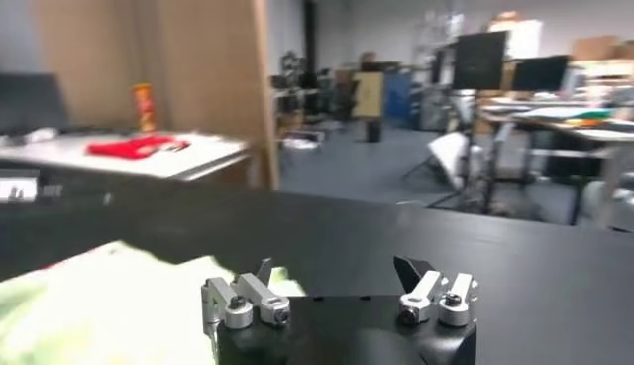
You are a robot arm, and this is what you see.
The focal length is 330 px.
[request] camera to the spot at pixel (549, 303) distance pls
A. 6 centimetres
B. 11 centimetres
C. 34 centimetres
D. 19 centimetres
[reply] C.
[request] Give the depth of the spot at pixel (52, 30) relative to the camera.
A. 154 centimetres
B. 334 centimetres
[reply] A.
[request] What is the range offset of the spot at pixel (587, 28) behind the spot at pixel (98, 49)?
A. 413 centimetres
B. 197 centimetres
[reply] A.
